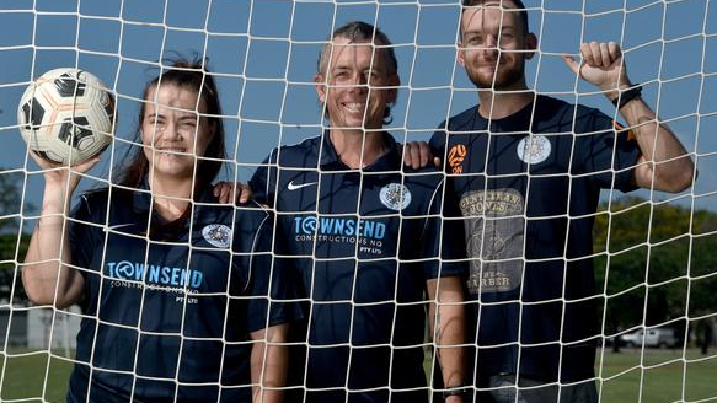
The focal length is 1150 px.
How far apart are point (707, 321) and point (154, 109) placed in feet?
93.1

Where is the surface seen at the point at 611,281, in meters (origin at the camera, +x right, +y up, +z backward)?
(5.43, -1.73, -24.69)

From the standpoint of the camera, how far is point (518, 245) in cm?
372

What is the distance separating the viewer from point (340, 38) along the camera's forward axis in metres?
3.76

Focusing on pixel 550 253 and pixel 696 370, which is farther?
pixel 696 370

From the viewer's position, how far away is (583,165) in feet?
12.5

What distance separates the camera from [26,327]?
41.6m

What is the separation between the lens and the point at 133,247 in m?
3.55

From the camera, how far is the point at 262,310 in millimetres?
3575

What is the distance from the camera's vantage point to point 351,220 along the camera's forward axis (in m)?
3.65

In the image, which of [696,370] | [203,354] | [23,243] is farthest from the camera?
[23,243]

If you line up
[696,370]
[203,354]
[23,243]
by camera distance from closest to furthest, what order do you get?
1. [203,354]
2. [696,370]
3. [23,243]

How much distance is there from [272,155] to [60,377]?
1222 cm

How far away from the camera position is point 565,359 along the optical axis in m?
3.70

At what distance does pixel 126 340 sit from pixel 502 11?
1.62 metres

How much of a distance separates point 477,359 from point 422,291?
0.28m

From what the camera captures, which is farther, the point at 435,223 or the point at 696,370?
the point at 696,370

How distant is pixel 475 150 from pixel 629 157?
50 cm

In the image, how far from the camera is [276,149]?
3861mm

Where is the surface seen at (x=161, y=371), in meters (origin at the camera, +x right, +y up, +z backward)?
(-0.60, -0.52, -3.51)

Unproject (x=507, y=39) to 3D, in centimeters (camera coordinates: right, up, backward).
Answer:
(49, 54, -382)

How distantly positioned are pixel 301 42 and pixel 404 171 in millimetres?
608
